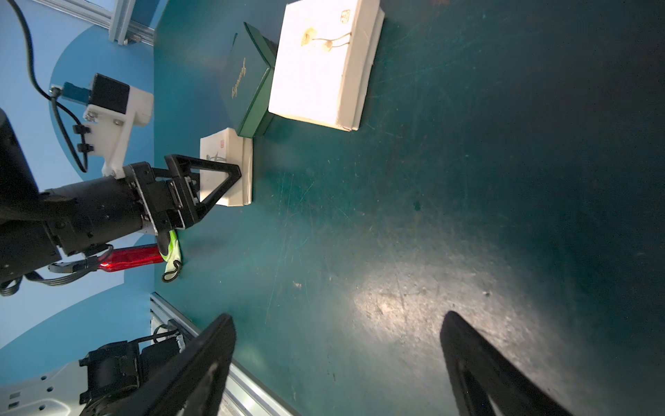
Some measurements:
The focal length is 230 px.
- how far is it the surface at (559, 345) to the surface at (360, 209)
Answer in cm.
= 13.1
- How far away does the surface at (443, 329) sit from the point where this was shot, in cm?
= 9.7
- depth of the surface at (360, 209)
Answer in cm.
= 19.1
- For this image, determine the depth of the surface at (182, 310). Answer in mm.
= 482
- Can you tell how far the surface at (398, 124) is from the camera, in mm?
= 169
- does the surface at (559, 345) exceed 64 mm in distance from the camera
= Yes
